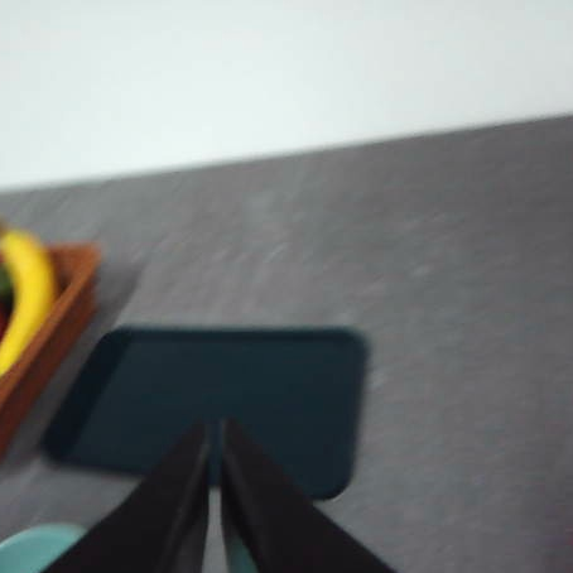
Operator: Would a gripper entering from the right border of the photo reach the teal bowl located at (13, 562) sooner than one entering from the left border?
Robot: no
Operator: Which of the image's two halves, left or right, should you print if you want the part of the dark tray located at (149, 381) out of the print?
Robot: right
